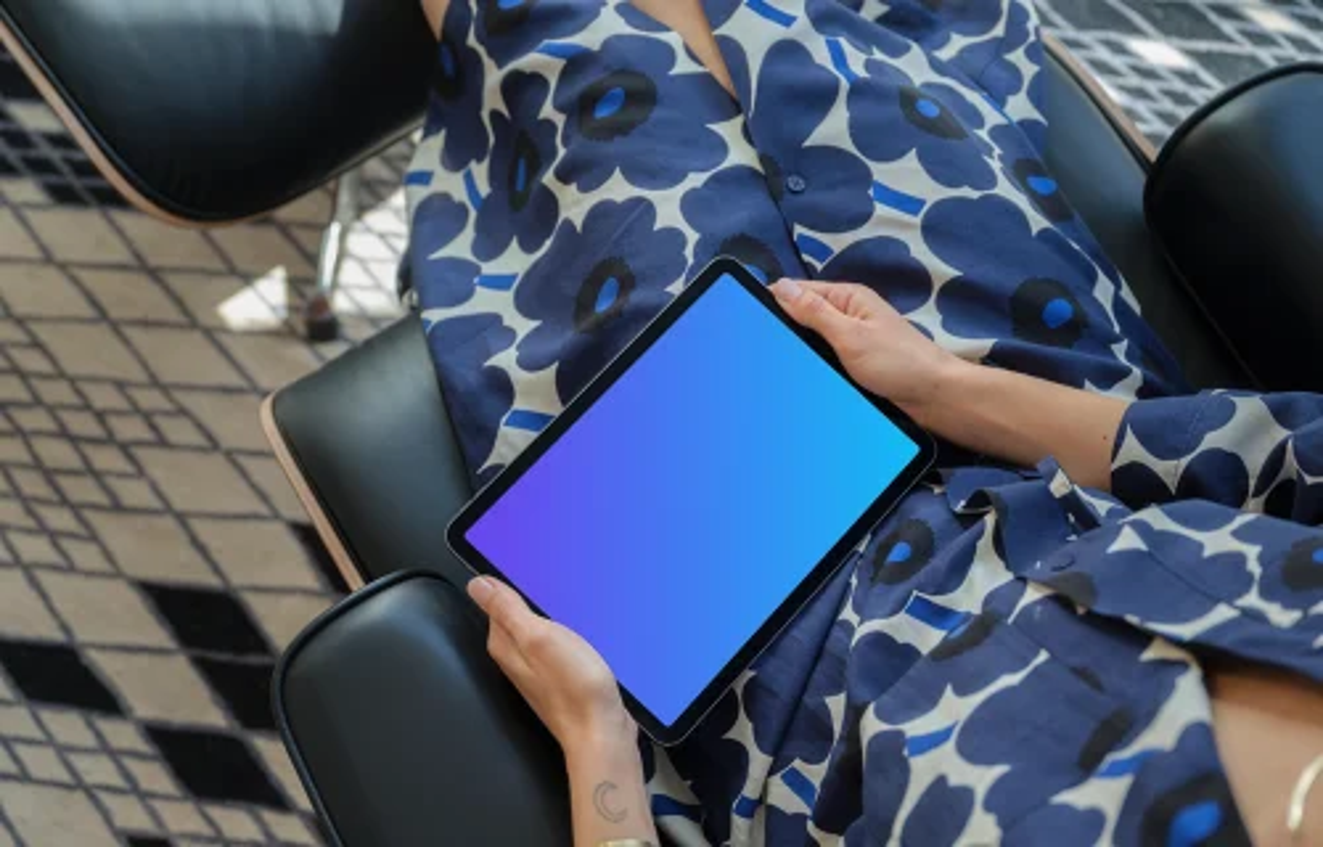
the tablet depth (from camera) = 1.36 meters.
the point at x=549, y=639 depth (from camera) = 1.27 meters.
the metal chair leg depth (from camera) = 1.86 meters.
the point at x=27, y=625 depth (from camera) = 1.76 meters.
the point at x=445, y=59 depth (from camera) = 1.50 meters.
